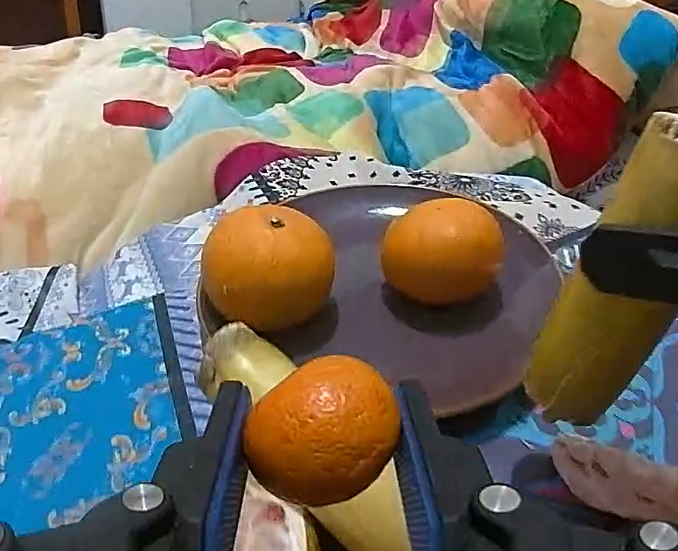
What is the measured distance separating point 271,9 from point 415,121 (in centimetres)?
120.9

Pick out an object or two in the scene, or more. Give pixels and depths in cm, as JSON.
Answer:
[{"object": "brown plate", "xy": [498, 310], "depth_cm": 27.9}, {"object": "patterned bedspread", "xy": [8, 423], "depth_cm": 22.3}, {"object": "orange", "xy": [323, 429], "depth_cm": 9.7}]

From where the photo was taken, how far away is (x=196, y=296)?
0.903ft

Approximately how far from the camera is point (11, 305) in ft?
1.18

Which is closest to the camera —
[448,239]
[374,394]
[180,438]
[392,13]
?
[374,394]

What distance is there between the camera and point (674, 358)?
0.25m

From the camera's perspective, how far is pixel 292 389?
103 millimetres

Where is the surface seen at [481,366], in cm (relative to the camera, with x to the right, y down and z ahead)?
(6.8, 4.3, 24.7)

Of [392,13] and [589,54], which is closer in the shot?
[589,54]

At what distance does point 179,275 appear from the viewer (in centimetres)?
41.4

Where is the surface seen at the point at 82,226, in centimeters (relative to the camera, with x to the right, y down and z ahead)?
(-23.1, -4.3, 44.6)

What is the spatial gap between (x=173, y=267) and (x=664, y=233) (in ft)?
1.22

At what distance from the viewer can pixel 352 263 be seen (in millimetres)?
316

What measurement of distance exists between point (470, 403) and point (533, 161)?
456mm

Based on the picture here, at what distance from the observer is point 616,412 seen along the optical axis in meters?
0.23

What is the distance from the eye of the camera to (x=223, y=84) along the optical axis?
73.7 centimetres

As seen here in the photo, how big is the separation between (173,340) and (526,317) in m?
0.18

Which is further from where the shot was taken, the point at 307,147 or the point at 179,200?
the point at 307,147
